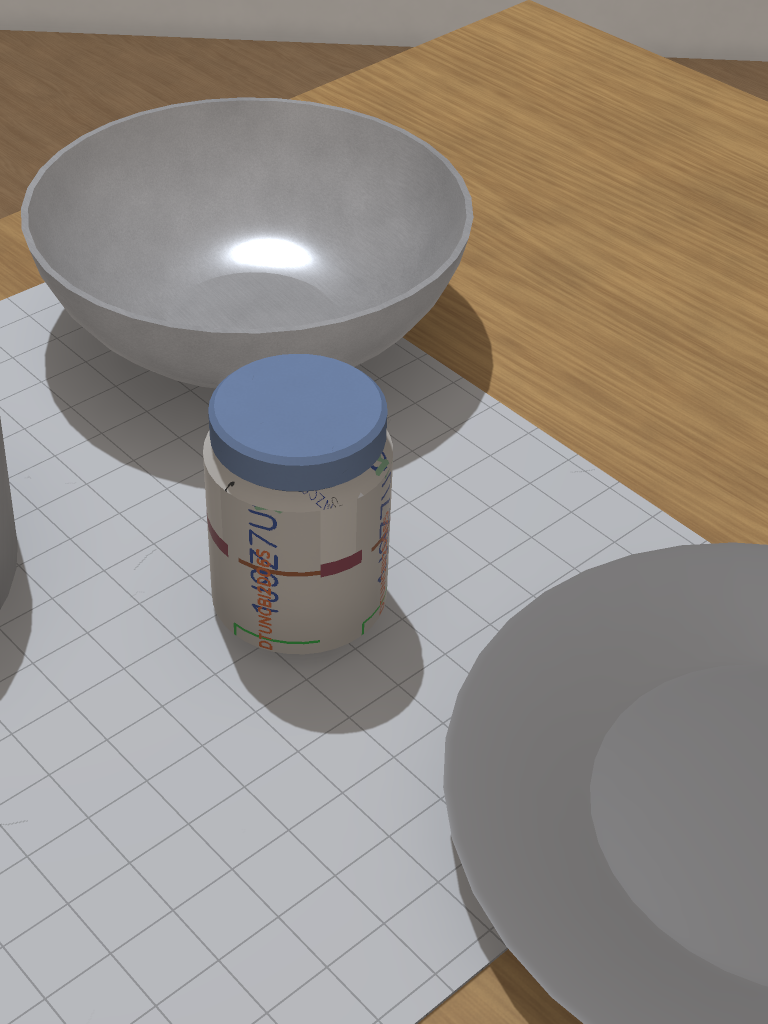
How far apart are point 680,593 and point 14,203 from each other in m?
2.030

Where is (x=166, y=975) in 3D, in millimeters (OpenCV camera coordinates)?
(-66, 140, 466)

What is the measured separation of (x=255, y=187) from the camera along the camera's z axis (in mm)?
757

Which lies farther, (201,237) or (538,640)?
(201,237)

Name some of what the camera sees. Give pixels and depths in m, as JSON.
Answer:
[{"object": "jar", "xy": [298, 502], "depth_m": 0.511}]

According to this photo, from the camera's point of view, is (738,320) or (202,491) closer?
(202,491)

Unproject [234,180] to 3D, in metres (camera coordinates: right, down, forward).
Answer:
(-0.073, -0.162, 0.755)

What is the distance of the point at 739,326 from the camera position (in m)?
0.733

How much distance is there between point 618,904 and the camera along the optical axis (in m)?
0.483

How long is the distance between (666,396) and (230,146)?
24.6cm

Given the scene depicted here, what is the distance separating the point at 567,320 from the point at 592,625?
0.216 metres

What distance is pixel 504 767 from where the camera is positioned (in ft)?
1.680

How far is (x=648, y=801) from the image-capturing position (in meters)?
0.515

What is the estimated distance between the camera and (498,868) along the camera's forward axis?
1.573ft

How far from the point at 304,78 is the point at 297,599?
7.767 ft

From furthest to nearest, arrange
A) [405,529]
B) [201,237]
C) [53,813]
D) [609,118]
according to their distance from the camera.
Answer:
[609,118]
[201,237]
[405,529]
[53,813]

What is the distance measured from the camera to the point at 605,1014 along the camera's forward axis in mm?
442

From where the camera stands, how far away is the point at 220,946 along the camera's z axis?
0.474m
